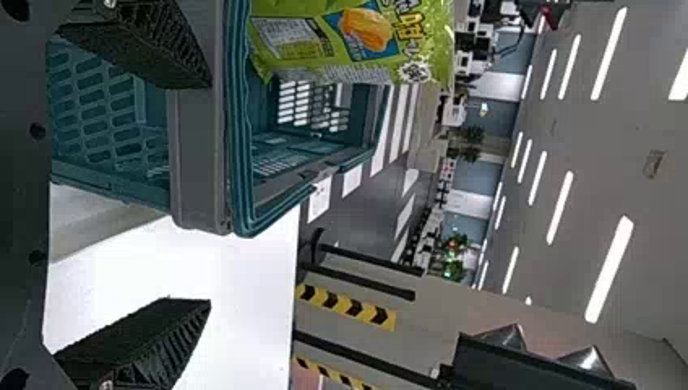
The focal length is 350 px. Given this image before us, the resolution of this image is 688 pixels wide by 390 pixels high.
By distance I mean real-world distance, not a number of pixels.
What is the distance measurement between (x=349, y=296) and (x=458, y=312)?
0.831 meters

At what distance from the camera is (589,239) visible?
170.30 inches

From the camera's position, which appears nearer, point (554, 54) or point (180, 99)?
point (180, 99)

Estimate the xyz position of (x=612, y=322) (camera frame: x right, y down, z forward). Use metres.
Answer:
(2.574, 1.240, 3.342)

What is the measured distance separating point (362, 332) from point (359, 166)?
1702 mm

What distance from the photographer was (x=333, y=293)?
264.2cm

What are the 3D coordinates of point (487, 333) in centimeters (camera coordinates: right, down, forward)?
(72.5, 71.1, 176.9)

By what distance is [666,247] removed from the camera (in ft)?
9.270

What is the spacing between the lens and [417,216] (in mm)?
10765

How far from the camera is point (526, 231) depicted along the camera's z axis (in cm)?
773.9

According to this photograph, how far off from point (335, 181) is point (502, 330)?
175.3 cm

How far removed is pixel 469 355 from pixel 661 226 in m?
2.510

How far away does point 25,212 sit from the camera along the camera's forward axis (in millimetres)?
127

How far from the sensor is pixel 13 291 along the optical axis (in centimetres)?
12.7

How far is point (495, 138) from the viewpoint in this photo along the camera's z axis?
13561 millimetres

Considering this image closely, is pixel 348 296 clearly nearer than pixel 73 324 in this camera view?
No

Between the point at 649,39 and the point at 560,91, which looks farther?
the point at 560,91
